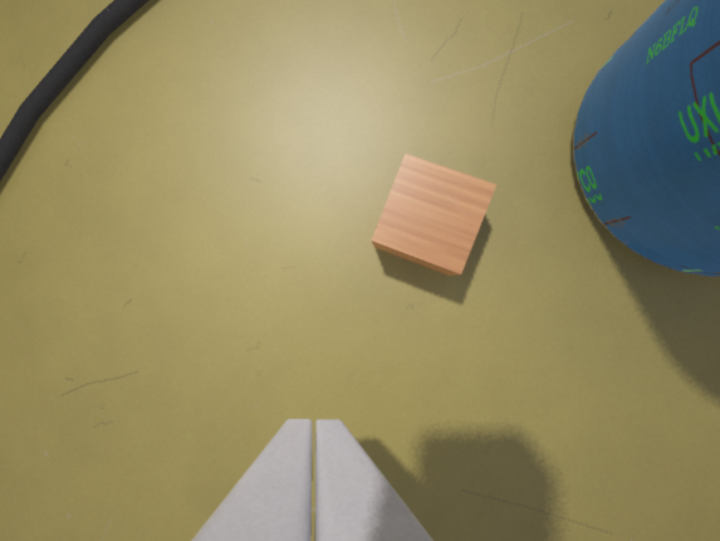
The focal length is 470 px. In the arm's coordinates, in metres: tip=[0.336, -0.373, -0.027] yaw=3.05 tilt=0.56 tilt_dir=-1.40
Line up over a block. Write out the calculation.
Block: at (432, 215)
Where the gripper would land: (337, 394)
Offset right in the picture ≈ 0.027 m
Offset up in the picture ≈ 0.052 m
Picture right, in the arm's axes = (cos(yaw), sin(yaw)) = (cos(3.05), sin(3.05)) = (-0.996, 0.091)
Picture up, in the arm's axes = (-sin(yaw), cos(yaw)) = (-0.091, -0.996)
Move = offset right × picture right + offset up × picture up = 0.027 × (-0.996, 0.091) + 0.052 × (-0.091, -0.996) = (-0.032, -0.049) m
Target = tip + move = (0.336, -0.373) + (-0.032, -0.049) = (0.304, -0.422) m
Length of the move = √((-0.032)² + (-0.049)²) = 0.059 m
Lined up to begin with (within 0.02 m)? 0.059 ≥ 0.02, so no
